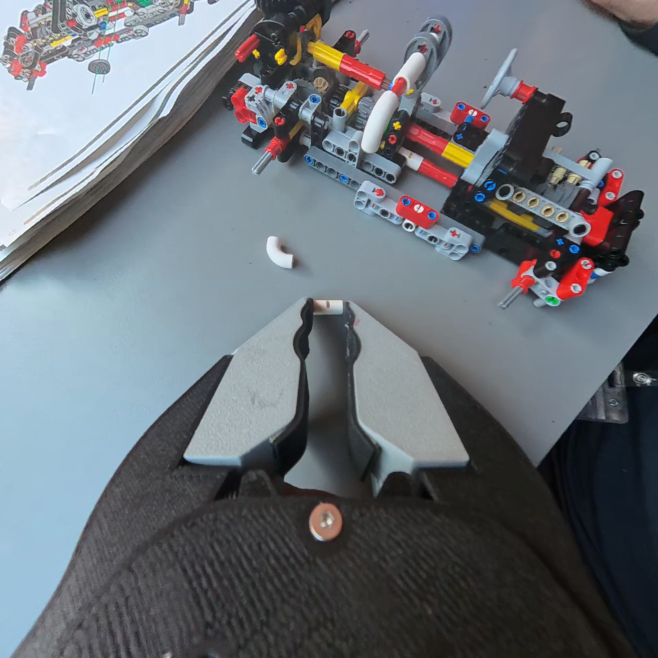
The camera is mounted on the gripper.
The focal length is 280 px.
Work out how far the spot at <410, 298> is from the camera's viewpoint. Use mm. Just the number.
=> 160
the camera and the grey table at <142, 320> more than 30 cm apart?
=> no
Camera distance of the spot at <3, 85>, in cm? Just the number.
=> 15.9
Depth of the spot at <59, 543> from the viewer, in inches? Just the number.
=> 4.7
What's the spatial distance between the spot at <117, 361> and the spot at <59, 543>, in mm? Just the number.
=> 79
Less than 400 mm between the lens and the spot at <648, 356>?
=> yes
